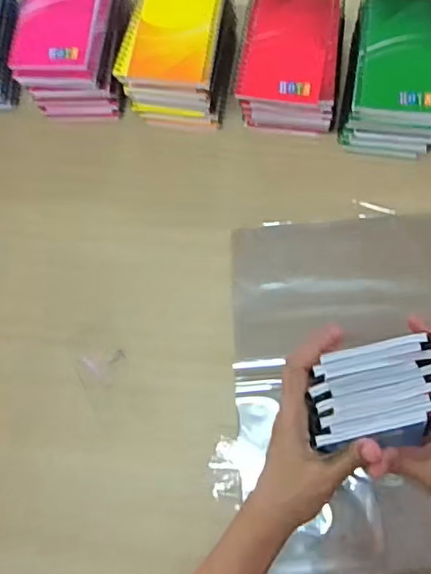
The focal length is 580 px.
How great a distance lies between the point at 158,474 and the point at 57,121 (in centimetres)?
42.1

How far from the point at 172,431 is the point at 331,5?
469 millimetres

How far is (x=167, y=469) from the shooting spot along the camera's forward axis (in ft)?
2.000

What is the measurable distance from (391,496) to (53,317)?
1.296ft

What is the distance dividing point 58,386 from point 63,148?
0.276 meters

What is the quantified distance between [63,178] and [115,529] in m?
0.382

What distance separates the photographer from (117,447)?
2.043 ft

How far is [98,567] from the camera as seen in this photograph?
59.4cm

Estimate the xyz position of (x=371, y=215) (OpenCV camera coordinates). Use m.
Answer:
(0.173, -0.081, 0.607)

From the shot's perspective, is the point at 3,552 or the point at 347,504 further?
the point at 3,552

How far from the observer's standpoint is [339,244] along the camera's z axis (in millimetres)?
614

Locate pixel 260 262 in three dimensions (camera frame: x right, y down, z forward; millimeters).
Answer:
(52, -30, 612)

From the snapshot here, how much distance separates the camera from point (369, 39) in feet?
1.908

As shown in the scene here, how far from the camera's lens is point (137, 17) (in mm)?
615

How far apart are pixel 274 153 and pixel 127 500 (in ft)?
1.265

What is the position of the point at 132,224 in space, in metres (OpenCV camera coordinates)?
(-0.089, -0.077, 0.674)

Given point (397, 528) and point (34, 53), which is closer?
point (397, 528)

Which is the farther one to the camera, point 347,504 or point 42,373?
point 42,373

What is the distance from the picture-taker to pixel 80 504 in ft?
2.024

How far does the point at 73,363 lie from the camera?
0.650 metres

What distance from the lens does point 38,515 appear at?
2.042 ft
